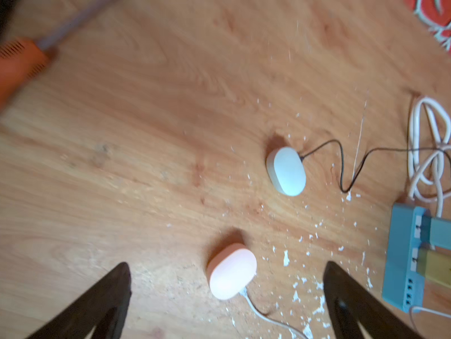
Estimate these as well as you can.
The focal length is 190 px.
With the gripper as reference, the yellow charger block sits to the right.
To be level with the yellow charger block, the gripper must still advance 12.3 cm.
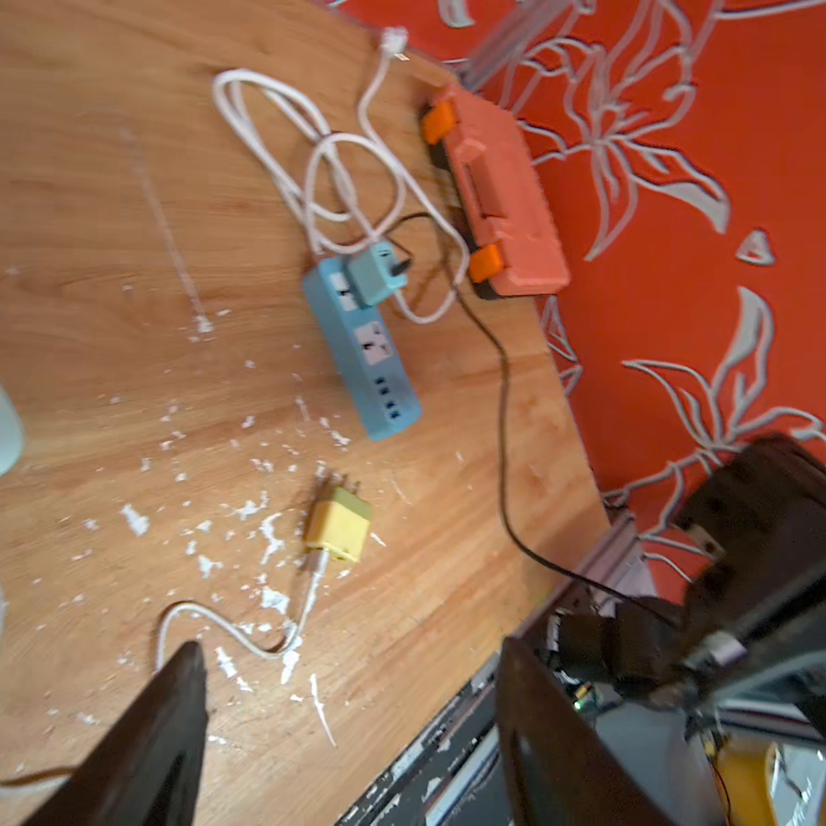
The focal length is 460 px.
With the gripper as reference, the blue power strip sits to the right.
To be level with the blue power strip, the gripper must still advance 32.1 cm.
